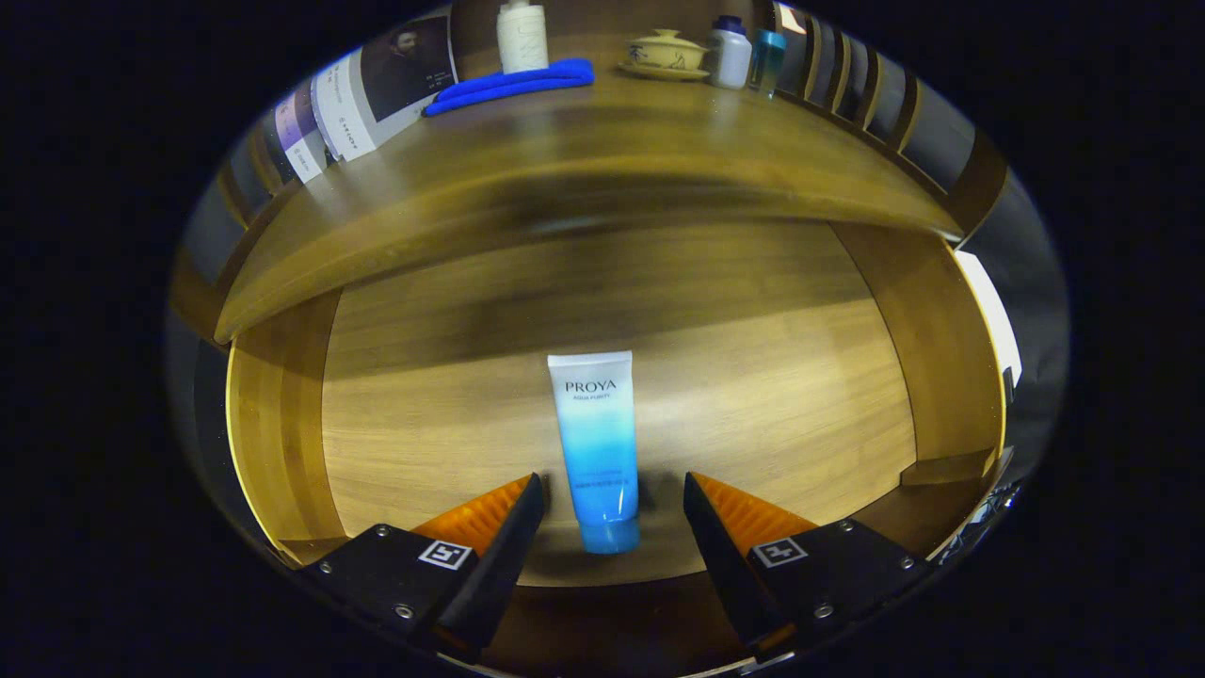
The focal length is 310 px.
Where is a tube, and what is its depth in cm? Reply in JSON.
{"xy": [591, 375], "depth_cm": 17.0}
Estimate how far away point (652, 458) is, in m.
0.163
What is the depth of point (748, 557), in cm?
6.6
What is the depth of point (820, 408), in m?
0.172
